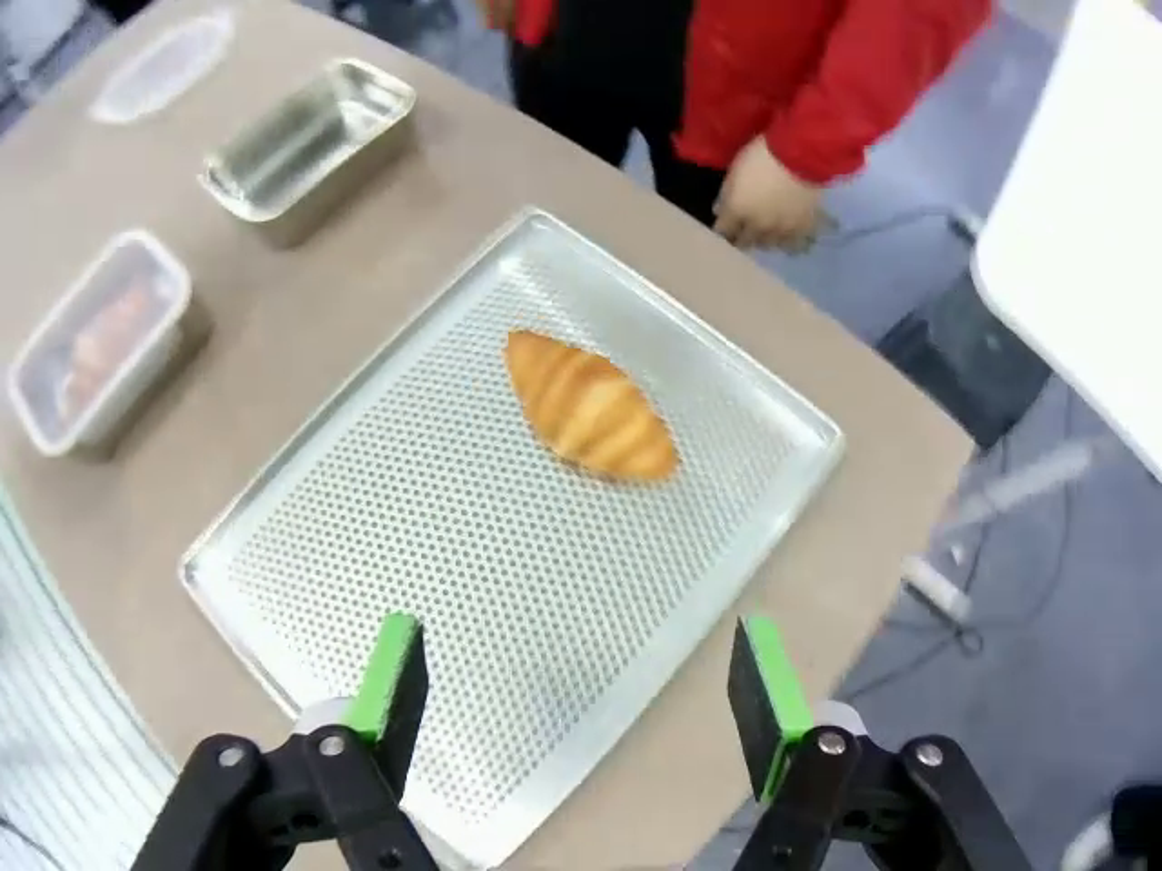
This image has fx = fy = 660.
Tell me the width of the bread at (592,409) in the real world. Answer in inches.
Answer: About 2.7 in, judging by the image.
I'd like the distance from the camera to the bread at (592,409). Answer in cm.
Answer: Estimated at 42.1 cm.
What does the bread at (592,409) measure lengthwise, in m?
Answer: 0.145 m or so.
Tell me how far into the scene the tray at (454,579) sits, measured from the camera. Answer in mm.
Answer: Depth: 433 mm.
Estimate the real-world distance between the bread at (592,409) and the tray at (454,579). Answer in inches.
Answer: ~5.8 in
